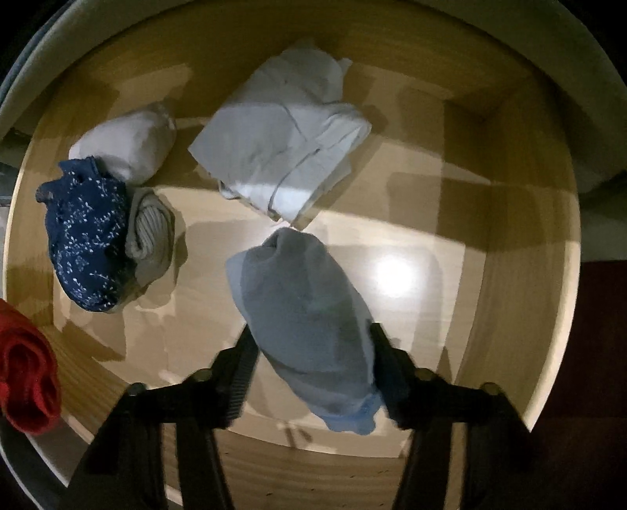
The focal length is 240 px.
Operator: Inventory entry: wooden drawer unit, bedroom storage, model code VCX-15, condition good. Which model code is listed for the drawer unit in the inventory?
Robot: VCX-15
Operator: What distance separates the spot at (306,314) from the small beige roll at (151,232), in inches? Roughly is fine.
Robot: Around 4 in.
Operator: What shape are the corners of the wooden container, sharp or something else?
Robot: Rounded and curved
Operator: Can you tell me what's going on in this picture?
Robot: A two-fingered black gripper is around a bundled grey-blue cloth in a light wooden container, with other folded or rolled fabric items nearby.
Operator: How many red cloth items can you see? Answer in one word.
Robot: One
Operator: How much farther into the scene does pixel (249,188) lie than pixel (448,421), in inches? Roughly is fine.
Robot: It's 3 in farther away.
